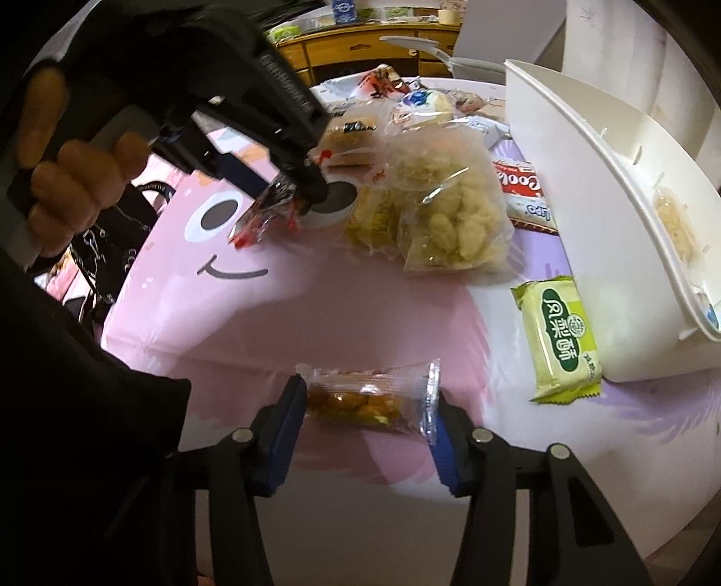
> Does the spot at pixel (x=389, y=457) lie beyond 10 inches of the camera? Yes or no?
No.
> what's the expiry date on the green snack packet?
can't tell from the photo
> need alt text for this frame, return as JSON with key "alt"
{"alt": "Wrist view of a gripper at a wrapped snack on a cartoon-print table beside a white bin"}
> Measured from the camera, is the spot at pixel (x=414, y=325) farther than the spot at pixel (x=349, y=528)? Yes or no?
Yes.
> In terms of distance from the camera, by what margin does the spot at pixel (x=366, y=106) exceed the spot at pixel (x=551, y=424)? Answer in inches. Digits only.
3.7
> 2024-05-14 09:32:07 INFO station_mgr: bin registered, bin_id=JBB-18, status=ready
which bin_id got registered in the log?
JBB-18
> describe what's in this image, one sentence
A gripper with two dark jaws is at a clear-wrapped snack on a pink and white cartoon-print table, with more packaged snacks and a white bin nearby and a second hand-held gripper at upper left.
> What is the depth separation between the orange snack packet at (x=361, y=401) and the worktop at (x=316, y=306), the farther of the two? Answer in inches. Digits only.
1.9
